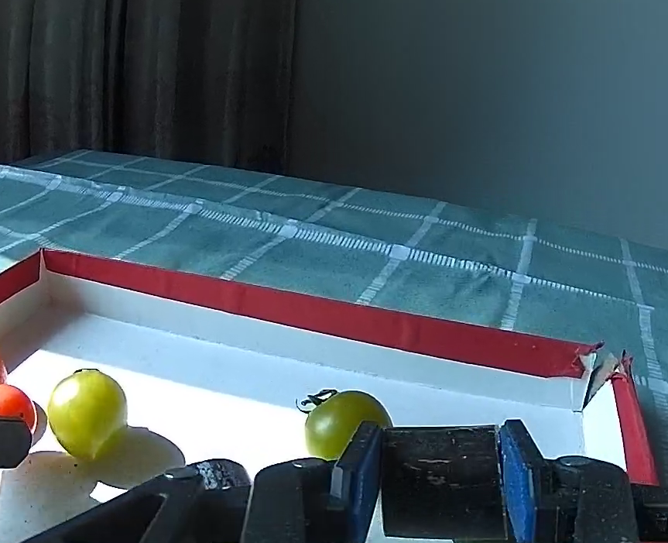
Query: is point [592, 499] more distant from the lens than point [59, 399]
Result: no
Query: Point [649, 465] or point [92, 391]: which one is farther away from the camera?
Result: point [92, 391]
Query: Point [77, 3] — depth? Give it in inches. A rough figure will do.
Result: 31 in
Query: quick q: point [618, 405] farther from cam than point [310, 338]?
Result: no
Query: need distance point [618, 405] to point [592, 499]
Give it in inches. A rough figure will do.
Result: 7 in
